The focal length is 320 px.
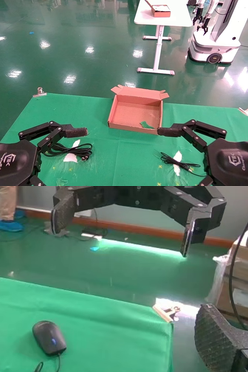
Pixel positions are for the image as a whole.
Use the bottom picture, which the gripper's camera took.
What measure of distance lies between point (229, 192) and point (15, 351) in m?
2.58

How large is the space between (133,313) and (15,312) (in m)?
0.31

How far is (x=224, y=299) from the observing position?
208.1 cm

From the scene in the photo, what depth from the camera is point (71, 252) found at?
2861 mm

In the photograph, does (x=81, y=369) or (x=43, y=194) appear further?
(x=43, y=194)

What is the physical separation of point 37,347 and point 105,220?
2.79 m

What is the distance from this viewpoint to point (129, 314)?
86.4 centimetres

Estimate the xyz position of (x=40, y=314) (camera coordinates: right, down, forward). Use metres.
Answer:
(-0.221, 0.094, 0.820)

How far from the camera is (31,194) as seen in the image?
3402 mm

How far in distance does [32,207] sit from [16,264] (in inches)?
44.11

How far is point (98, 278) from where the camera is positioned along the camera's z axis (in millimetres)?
2512

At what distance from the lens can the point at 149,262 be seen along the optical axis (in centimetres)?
284.4

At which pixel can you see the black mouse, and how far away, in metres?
(49, 338), 0.711 metres

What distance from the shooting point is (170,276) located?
8.693 ft

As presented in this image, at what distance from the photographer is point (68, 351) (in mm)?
719

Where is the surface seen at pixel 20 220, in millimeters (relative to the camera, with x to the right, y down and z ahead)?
(-1147, -649, 3451)
